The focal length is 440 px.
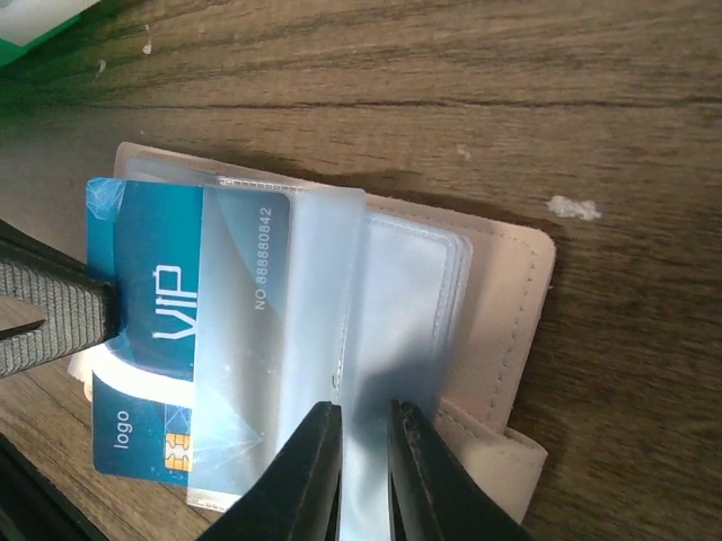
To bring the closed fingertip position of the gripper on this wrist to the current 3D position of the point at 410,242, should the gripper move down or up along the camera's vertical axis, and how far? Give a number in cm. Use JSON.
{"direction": "up", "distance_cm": 4.0}

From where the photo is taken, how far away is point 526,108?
8.9cm

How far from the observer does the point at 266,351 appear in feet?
0.367

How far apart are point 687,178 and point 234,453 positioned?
4.72 inches

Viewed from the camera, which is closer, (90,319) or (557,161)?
(557,161)

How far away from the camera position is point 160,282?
116 millimetres

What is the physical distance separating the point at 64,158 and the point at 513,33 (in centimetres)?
20.0

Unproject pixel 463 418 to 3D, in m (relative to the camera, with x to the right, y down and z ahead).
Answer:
(0.021, 0.030, 0.089)

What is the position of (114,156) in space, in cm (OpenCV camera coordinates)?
(-9.9, -4.6, 17.6)

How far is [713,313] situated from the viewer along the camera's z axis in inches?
2.86

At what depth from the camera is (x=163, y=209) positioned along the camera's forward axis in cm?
11.2

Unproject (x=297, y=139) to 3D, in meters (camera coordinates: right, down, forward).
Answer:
(-0.017, -0.036, 0.122)

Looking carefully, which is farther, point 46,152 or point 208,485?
point 46,152

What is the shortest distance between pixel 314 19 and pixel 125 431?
0.414 feet

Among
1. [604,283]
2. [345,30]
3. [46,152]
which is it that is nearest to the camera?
[604,283]

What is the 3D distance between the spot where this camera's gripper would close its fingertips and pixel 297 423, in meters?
0.023

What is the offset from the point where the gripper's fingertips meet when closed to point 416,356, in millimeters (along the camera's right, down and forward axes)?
(11, -16, -2)

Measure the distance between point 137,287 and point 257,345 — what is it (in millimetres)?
37

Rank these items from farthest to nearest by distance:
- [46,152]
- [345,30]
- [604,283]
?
[46,152] > [345,30] > [604,283]

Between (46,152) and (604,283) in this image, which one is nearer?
(604,283)

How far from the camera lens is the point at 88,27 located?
0.610ft

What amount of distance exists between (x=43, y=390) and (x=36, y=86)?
0.151 meters

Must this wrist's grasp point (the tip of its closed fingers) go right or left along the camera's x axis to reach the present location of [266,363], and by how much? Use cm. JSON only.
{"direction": "left", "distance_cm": 2.5}

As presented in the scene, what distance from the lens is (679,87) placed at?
75 millimetres

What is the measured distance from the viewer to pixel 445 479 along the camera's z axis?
6.2 cm

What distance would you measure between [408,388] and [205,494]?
0.239 feet

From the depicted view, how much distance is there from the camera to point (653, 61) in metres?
0.077
